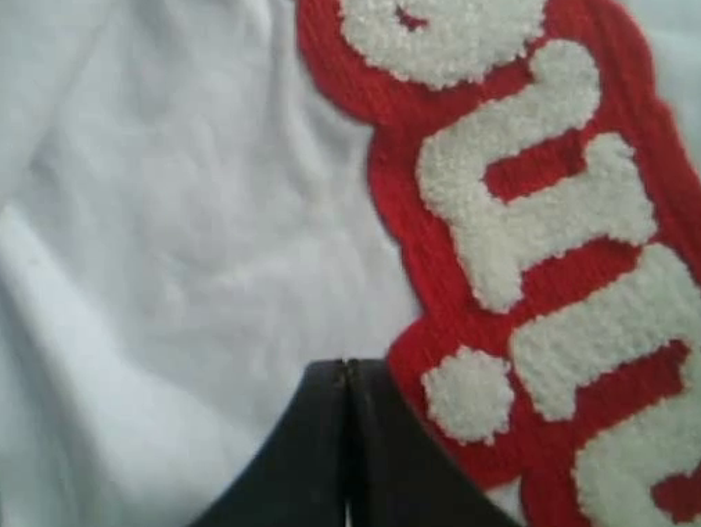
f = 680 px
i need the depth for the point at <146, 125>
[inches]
6.2
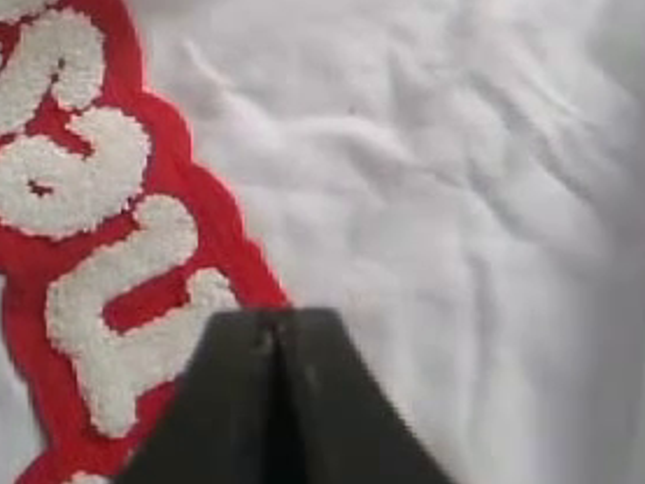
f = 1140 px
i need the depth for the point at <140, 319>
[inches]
10.9
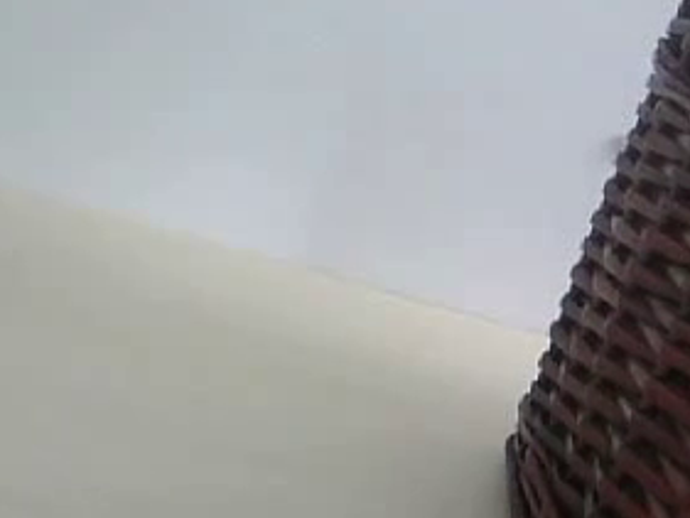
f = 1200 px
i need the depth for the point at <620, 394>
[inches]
15.6
